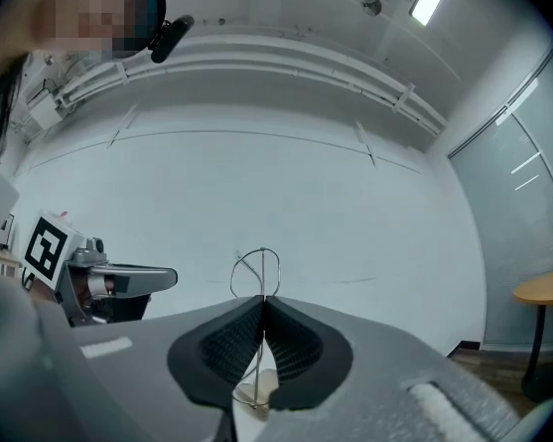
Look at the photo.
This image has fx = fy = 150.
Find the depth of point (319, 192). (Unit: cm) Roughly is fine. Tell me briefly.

It's about 98 cm away.

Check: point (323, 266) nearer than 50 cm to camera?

No

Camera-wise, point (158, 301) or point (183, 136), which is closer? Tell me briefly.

Point (158, 301), by the look of it.

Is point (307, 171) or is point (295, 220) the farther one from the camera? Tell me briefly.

Point (307, 171) is further.

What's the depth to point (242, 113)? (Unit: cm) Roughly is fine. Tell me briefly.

Roughly 117 cm from the viewpoint.

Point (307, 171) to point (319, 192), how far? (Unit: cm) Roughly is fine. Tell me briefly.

Roughly 18 cm in a straight line.

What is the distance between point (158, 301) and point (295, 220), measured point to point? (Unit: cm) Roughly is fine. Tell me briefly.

My estimate is 88 cm.

